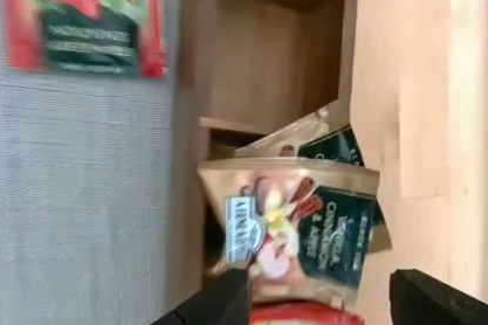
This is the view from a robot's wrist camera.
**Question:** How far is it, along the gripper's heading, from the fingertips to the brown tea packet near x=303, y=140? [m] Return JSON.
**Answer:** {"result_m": 0.086}

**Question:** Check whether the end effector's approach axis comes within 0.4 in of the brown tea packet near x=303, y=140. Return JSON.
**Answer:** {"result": false}

